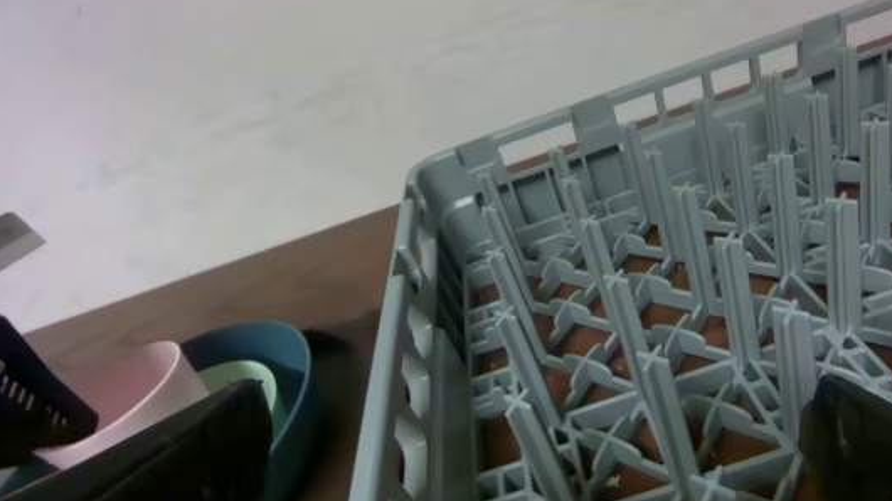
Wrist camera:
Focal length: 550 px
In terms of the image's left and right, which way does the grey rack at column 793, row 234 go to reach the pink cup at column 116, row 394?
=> left
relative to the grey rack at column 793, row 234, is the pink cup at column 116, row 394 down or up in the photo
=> down
